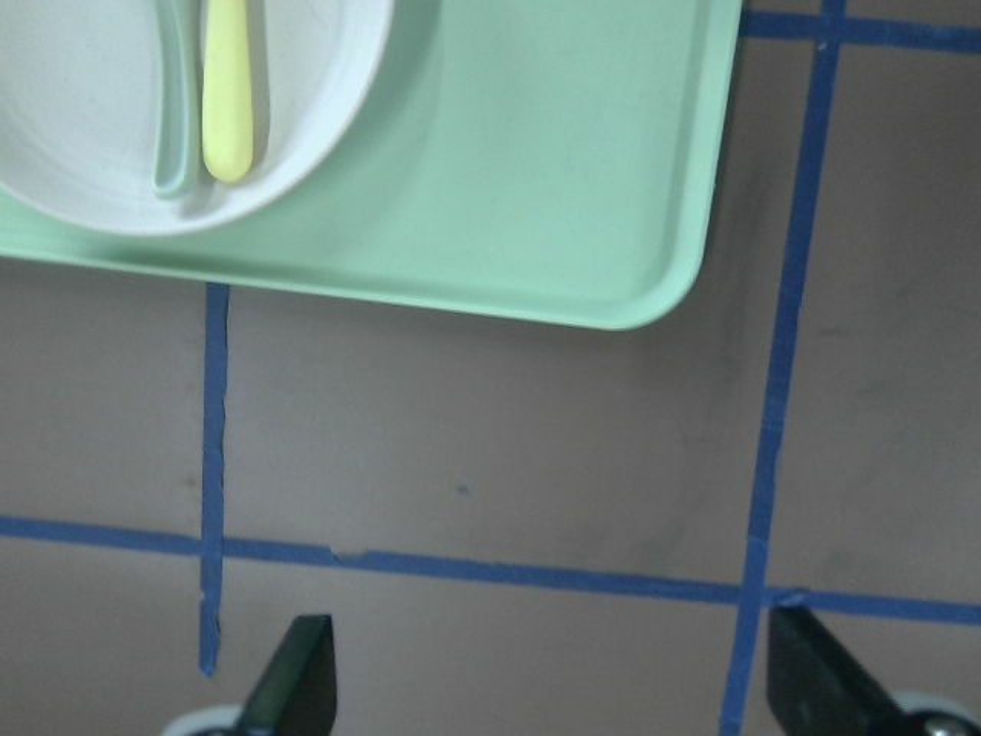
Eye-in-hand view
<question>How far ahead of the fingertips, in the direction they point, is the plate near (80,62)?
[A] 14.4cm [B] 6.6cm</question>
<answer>A</answer>
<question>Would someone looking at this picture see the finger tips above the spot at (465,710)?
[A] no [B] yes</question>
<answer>B</answer>
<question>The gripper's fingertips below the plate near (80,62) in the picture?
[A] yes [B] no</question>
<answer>A</answer>
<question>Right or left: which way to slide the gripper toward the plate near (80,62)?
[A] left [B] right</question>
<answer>A</answer>
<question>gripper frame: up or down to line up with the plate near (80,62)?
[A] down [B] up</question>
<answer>B</answer>
